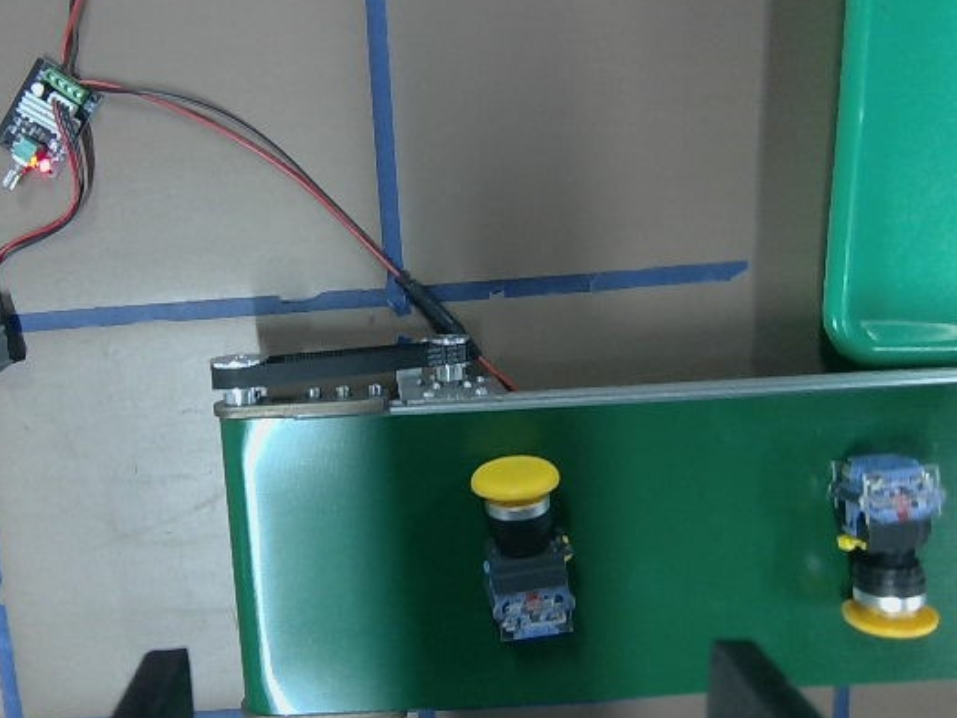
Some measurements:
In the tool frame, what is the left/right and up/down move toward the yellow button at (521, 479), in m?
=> Right 0.050 meters / down 0.021 meters
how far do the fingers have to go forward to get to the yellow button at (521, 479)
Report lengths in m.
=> 0.218 meters
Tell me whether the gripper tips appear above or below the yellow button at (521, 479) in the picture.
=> Below
